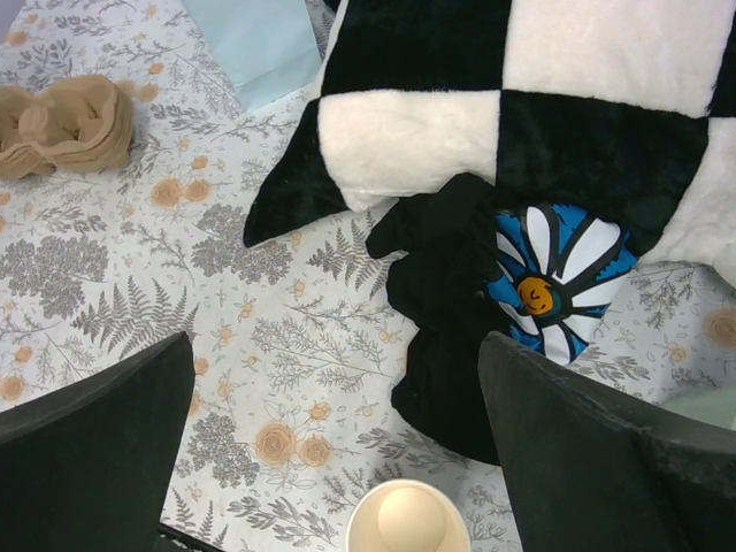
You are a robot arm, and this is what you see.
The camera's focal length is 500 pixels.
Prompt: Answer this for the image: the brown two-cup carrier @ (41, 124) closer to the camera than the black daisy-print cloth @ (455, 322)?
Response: Nope.

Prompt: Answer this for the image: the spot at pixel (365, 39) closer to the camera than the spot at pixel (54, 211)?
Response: Yep.

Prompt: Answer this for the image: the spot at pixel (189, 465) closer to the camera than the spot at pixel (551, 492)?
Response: Nope.

